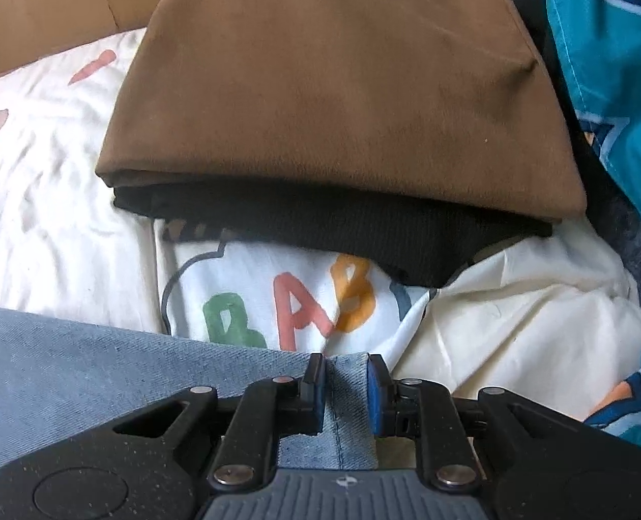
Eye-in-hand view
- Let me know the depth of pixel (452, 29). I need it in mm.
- 205 millimetres
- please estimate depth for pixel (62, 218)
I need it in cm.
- 23.1 centimetres
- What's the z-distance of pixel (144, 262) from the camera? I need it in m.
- 0.203 metres
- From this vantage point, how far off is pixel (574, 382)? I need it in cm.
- 15.3 centimetres
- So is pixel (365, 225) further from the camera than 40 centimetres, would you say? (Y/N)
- N
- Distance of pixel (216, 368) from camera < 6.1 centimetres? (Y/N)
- N
